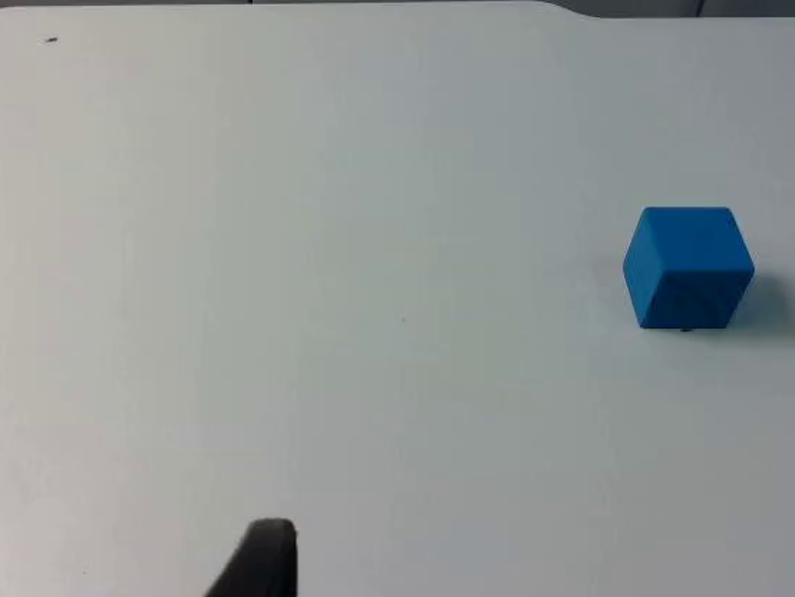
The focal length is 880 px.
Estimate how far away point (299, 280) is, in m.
0.546
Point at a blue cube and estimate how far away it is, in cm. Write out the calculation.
Pixel: (689, 266)
Edges: (623, 269), (754, 269)
Size in the image = 754 - 623 = 131 px
Real size ≈ 7.5 cm
Distance from the camera = focal length × real size / size in the image = 880 × 7.5 / 131 = 50.4 cm
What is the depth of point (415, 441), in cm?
46.8
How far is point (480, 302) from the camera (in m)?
0.532
